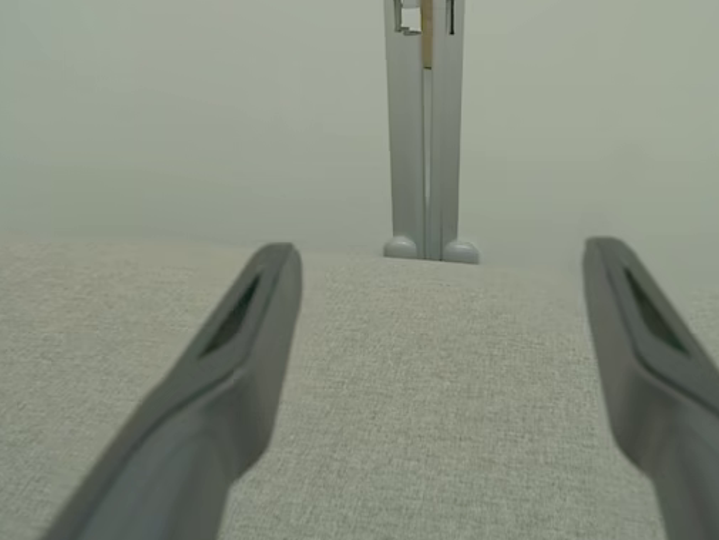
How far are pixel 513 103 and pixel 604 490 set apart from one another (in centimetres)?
48.6

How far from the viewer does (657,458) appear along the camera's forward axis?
0.266 feet

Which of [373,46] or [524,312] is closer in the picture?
[524,312]

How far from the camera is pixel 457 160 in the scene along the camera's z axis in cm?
73.7

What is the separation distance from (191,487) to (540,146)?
678mm

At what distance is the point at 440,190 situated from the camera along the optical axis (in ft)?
2.487

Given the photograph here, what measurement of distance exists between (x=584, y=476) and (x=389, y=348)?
4.85 inches

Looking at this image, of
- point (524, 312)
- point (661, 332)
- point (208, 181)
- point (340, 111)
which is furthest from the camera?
point (208, 181)

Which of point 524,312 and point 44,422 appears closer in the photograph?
point 44,422

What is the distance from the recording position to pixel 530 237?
756 millimetres

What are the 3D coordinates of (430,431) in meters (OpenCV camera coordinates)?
(0.032, 0.070, 0.317)

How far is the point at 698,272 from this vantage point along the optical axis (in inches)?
28.40

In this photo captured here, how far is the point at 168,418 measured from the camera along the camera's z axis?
0.265ft

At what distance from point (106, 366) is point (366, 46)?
45.0 cm

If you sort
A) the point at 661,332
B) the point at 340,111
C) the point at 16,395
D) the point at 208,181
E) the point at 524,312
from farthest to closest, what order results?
the point at 208,181
the point at 340,111
the point at 524,312
the point at 16,395
the point at 661,332

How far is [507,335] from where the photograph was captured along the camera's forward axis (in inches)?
15.13

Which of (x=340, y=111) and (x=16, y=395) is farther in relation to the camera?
(x=340, y=111)

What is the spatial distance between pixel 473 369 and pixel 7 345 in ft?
0.810

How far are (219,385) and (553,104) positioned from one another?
0.657 m

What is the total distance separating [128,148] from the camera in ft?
2.713

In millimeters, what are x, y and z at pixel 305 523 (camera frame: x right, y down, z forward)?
(-20, 95, 277)

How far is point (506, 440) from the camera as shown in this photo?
1.015ft

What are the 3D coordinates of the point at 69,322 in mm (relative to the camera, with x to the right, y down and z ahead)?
(-163, 29, 413)
